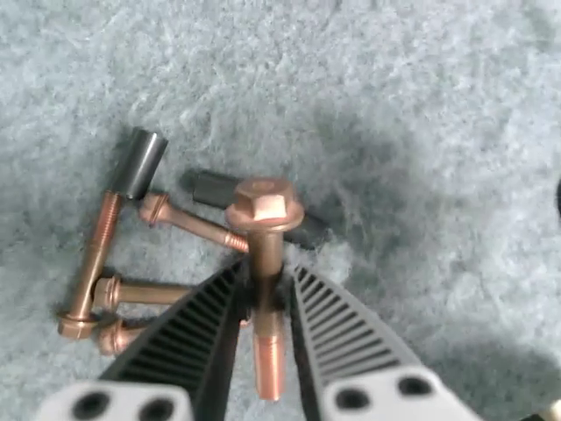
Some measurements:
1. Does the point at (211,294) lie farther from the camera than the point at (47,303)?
No
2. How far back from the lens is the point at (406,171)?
8.4 inches
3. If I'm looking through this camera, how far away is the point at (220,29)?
8.2 inches
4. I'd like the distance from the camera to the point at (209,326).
3.9 inches
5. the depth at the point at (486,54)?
8.5 inches
